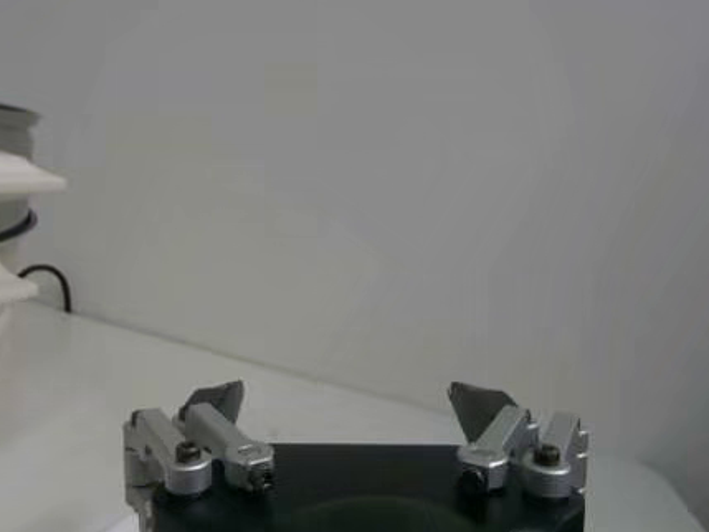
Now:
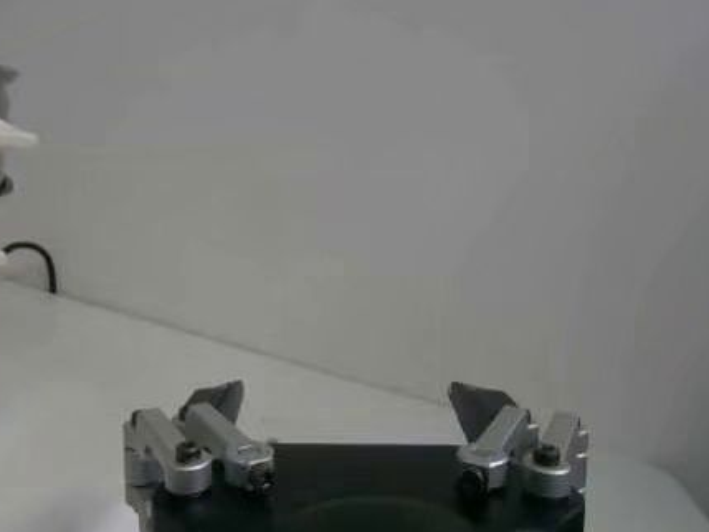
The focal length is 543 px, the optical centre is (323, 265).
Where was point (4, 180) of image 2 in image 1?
[29, 214]
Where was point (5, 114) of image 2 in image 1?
[31, 154]
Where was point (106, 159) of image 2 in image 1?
[117, 184]
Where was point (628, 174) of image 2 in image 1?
[613, 190]
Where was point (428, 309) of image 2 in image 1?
[427, 321]
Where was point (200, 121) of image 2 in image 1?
[206, 147]
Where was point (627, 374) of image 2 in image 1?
[617, 379]
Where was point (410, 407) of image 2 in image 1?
[412, 415]
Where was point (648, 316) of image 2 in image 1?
[636, 323]
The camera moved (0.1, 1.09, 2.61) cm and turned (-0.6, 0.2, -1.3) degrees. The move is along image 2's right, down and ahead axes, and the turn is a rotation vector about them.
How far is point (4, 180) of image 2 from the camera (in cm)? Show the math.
Match in image 1: (29, 214)
Lens distortion: small
Corrected for the turn = (29, 214) rotated by (0.6, -0.2, 1.3) degrees = (28, 201)
Disparity in x = 28 - 4 = 24 px
Pixels from centre = 28 - 323 = -295 px
Depth = (focal length * move right - pixels from centre * move ahead) / disparity = (543 * 0.1 - (-295) * 2.61) / 24 = (54.3 - (-769.95)) / 24 = 824.25 / 24 = 34.3 cm
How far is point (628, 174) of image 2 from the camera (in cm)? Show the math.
Match in image 1: (613, 190)
Lens distortion: small
Corrected for the turn = (613, 190) rotated by (0.6, -0.2, 1.3) degrees = (613, 191)
Disparity in y = 191 - 174 = 17 px
Pixels from centre = 191 - 265 = -74 px
Depth = (focal length * move down - pixels from centre * move ahead) / disparity = (543 * 1.09 - (-74) * 2.61) / 17 = (591.87 - (-193.14)) / 17 = 785.01 / 17 = 46.2 cm
